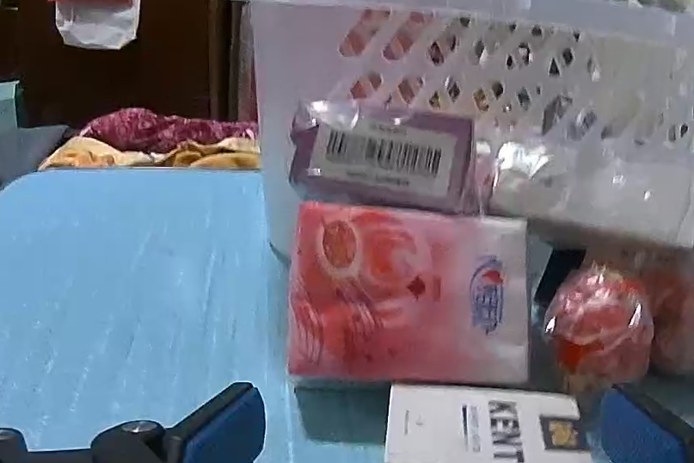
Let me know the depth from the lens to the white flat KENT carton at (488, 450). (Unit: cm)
roughly 16.1 cm
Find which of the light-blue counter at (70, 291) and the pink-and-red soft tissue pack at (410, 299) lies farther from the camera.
the light-blue counter
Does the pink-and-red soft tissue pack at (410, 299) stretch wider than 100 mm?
nope
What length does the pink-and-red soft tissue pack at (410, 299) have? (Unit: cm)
roughly 7.2 cm
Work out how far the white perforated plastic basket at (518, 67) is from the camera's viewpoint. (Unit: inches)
roughly 9.5 in
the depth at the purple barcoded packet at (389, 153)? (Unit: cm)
roughly 20.4 cm
